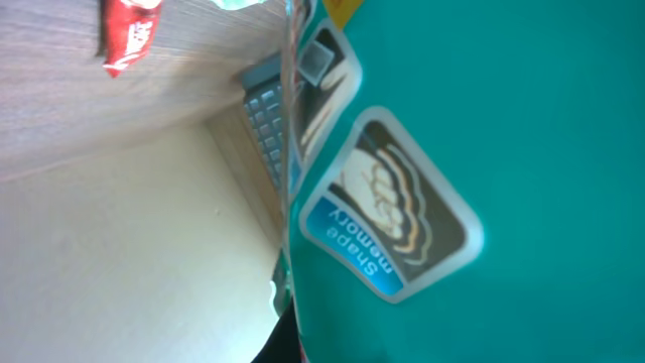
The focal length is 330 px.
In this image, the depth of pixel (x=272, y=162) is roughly 56.3cm.
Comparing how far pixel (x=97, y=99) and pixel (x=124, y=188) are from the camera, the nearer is pixel (x=97, y=99).
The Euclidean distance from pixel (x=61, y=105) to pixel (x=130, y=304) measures 41.1cm.
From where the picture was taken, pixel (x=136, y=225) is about 64.4cm away.
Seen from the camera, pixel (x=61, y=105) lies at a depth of 29.2cm.
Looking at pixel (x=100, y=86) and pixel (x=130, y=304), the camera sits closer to pixel (x=100, y=86).
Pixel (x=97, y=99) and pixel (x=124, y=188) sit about 38.8cm from each other.
